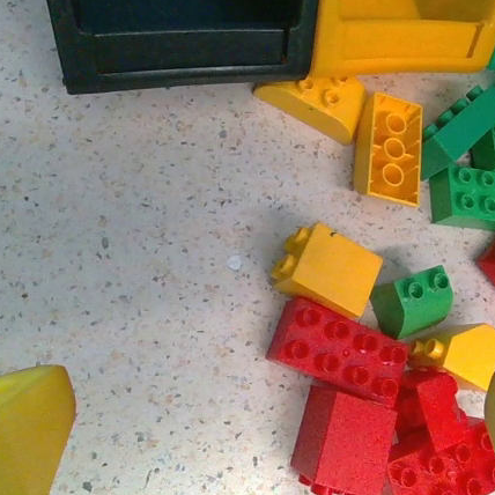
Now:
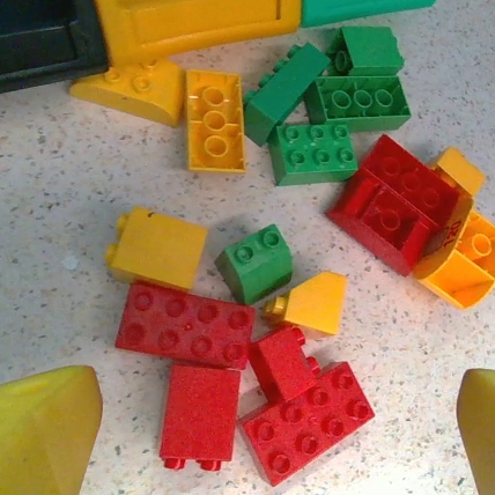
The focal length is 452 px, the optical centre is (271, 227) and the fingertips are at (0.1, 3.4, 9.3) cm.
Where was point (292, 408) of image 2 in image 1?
[433, 458]
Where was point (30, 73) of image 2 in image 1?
[241, 70]
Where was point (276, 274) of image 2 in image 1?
[434, 316]
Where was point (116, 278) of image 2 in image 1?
[277, 287]
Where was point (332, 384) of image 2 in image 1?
[475, 441]
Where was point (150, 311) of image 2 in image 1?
[314, 330]
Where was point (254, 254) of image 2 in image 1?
[423, 294]
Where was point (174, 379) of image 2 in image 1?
[332, 405]
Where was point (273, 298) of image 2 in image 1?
[424, 340]
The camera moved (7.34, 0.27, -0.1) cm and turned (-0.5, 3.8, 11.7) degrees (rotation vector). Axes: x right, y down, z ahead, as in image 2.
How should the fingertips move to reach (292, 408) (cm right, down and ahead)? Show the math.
In image 1: (433, 458)
Lens distortion: small
Without the rotation = (433, 458) rotated by (0.5, -3.8, -11.7) degrees = (441, 414)
Shift in x = 441 − 292 = 149 px
Pixels from centre = 441 − 271 = 170 px
Depth = (focal length × move right − pixels from centre × move ahead) / shift = (452 × 7.34 − 170 × (-0.1)) / 149 = (3317.68 − (-17)) / 149 = 3334.68 / 149 = 22.4 cm
Right of the camera = (x − centre x) × depth / focal length = (292 − 271) × 22.4 / 452 = 1.0 cm
Down from the camera = (y − centre y) × depth / focal length = (408 − 227) × 22.4 / 452 = 9.0 cm
Offset = (right, down, depth) − fingertips = (1.0, 9.0, 22.4) − (0.1, 3.4, 9.3) = (0.9, 5.6, 13.1) cm
Between the fingers? no
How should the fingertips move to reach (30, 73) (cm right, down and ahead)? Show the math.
In image 1: (241, 70)
Lens distortion: small
Without the rotation = (241, 70) rotated by (0.5, -3.8, -11.7) degrees = (179, 77)
Shift in x = 179 − 30 = 149 px
Pixels from centre = 179 − 271 = -92 px
Depth = (focal length × move right − pixels from centre × move ahead) / shift = (452 × 7.34 − (-92) × (-0.1)) / 149 = (3317.68 − 9.2) / 149 = 3308.48 / 149 = 22.2 cm
Right of the camera ≈ -12.0 cm
Down from the camera ≈ -7.6 cm
Offset = (right, down, depth) − fingertips = (-12.0, -7.6, 22.2) − (0.1, 3.4, 9.3) = (-12.1, -11.0, 12.9) cm
Between the fingers? no
